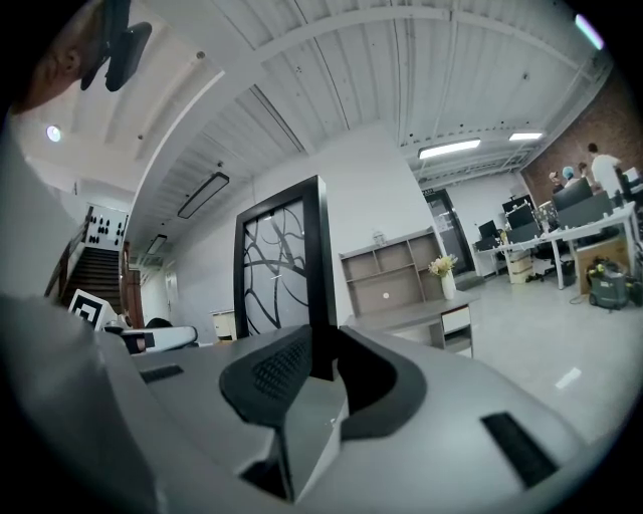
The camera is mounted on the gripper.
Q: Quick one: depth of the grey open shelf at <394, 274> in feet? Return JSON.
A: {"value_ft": 4.4}
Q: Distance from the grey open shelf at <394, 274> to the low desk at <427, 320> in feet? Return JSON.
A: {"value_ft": 1.8}
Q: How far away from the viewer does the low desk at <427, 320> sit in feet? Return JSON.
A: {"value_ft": 2.8}
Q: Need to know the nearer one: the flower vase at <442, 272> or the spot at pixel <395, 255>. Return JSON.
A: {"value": "flower vase at <442, 272>"}
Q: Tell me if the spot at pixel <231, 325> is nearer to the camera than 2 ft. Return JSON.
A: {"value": false}
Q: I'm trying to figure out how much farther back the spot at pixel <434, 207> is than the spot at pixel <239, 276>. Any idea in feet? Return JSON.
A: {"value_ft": 10.7}
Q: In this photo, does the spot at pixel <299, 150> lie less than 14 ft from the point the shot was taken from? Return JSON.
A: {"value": true}
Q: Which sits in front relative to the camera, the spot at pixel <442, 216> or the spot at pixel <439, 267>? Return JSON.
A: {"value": "spot at pixel <439, 267>"}
